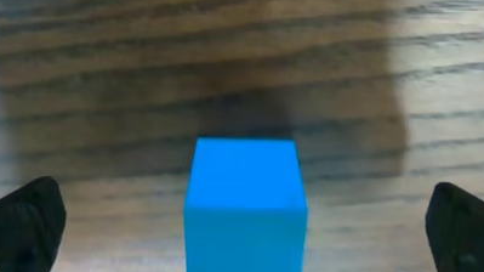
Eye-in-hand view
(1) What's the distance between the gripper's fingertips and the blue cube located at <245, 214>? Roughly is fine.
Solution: 0.02 metres
